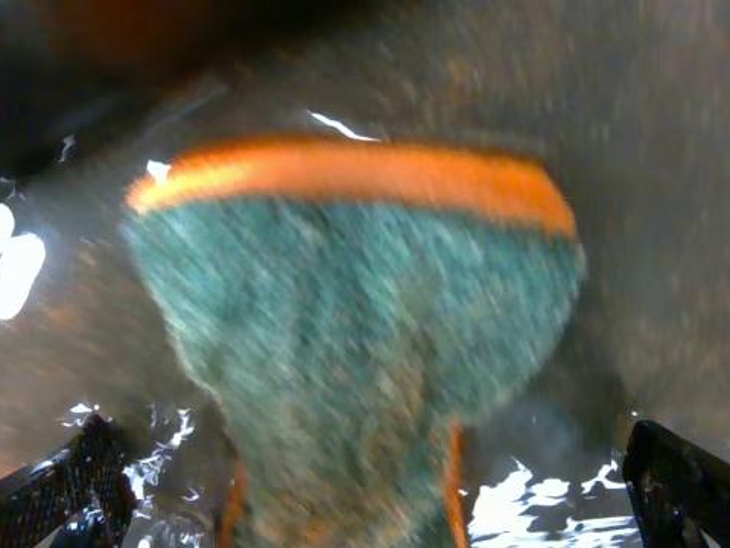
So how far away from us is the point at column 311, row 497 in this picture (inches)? 3.9 in
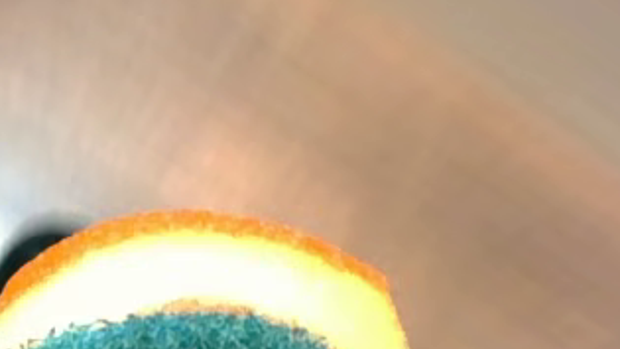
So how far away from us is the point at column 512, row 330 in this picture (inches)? 16.1 in
